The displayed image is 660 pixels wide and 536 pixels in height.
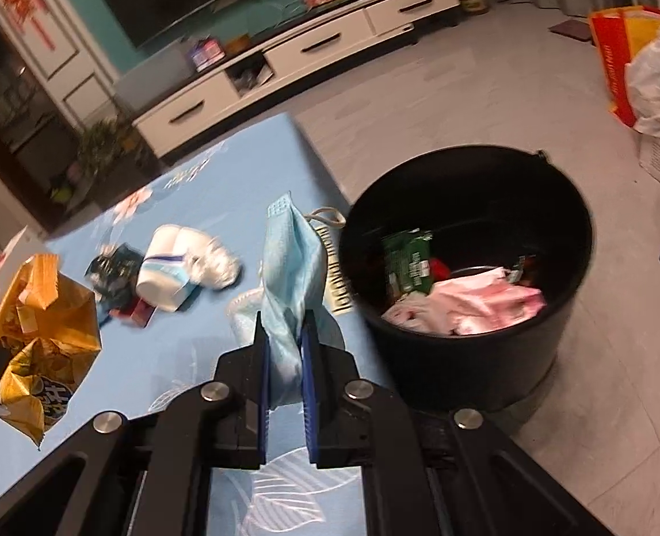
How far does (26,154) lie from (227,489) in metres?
3.65

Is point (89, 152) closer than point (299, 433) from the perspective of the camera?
No

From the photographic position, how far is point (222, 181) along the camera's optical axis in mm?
508

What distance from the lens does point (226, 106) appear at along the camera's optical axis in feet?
5.70

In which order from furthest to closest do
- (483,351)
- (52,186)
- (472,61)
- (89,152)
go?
(52,186) > (89,152) > (472,61) > (483,351)

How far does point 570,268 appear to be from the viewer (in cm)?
26.0

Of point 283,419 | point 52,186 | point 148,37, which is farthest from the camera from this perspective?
point 52,186

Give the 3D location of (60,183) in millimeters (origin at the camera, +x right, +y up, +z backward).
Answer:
(-2668, 791, -2696)

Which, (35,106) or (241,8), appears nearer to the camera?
(241,8)

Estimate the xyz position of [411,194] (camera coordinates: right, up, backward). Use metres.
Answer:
(0.088, 0.077, -0.367)

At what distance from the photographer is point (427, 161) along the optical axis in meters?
0.35

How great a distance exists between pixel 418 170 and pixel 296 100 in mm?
1652

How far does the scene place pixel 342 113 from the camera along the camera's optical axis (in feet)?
4.79

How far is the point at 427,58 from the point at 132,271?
1.73 meters

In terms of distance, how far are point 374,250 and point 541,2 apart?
2418mm

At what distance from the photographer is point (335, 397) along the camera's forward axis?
84 mm

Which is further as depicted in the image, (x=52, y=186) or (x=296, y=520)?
(x=52, y=186)

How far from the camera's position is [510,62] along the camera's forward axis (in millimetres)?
1224

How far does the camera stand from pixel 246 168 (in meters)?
0.50

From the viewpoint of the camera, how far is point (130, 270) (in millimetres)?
349

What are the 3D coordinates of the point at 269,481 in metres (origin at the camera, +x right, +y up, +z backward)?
(-0.036, -0.145, -0.206)

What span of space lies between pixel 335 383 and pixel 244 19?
220.4 centimetres

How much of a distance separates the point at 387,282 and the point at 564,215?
0.630ft
